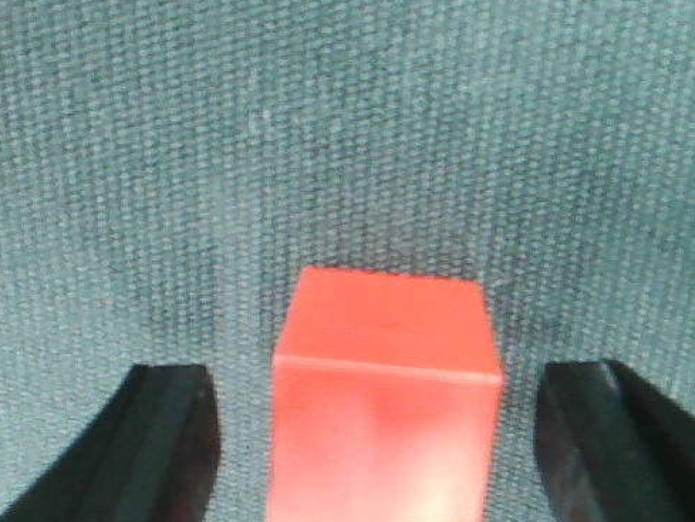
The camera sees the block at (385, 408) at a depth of 10.4 centimeters.
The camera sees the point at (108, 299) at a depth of 13.3 centimeters.
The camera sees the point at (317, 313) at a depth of 11.4 centimeters.
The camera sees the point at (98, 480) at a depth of 8.5 centimeters.
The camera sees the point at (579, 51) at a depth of 11.1 centimeters.
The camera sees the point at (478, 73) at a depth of 11.3 centimeters.
